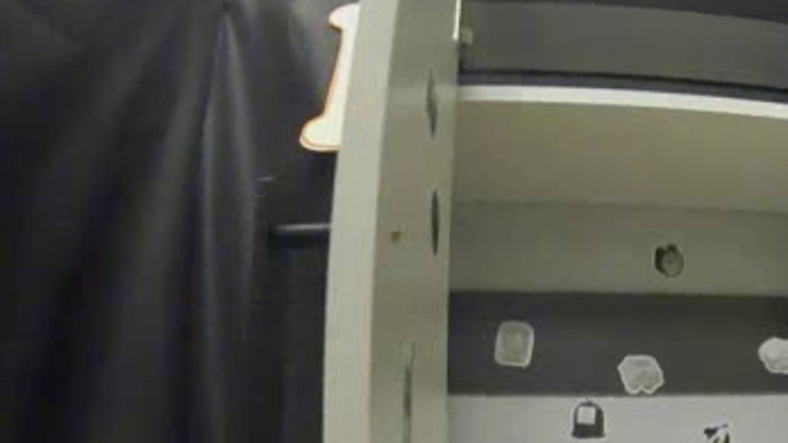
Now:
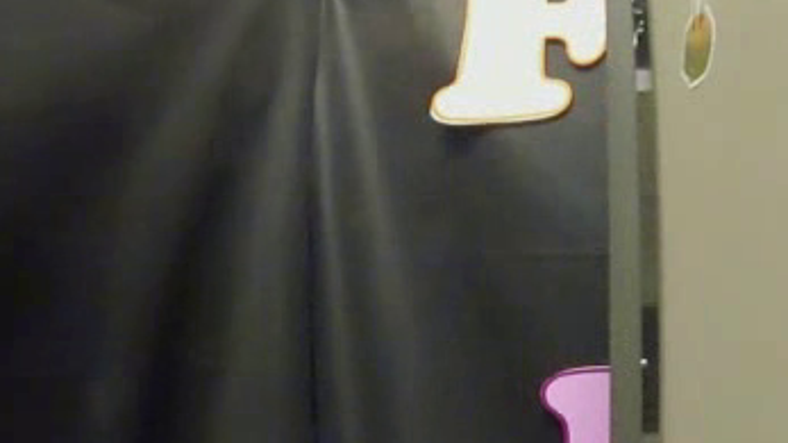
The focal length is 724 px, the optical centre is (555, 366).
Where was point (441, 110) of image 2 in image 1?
[309, 138]
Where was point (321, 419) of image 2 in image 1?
[192, 413]
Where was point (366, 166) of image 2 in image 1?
[243, 187]
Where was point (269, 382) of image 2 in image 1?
[148, 373]
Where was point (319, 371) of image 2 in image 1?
[192, 370]
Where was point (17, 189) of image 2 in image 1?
out of view
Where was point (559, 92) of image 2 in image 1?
hidden
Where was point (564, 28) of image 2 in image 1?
hidden
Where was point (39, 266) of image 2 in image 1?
out of view
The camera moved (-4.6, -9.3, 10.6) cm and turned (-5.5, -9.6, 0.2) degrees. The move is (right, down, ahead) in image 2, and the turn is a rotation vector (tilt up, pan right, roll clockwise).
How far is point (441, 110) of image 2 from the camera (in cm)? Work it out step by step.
Same point in image 1: (309, 138)
Lens distortion: too large to triangulate
Estimated depth ≈ 86.8 cm
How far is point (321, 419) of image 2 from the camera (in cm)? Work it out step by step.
Same point in image 1: (192, 413)
Lens distortion: too large to triangulate
Estimated depth ≈ 88.3 cm
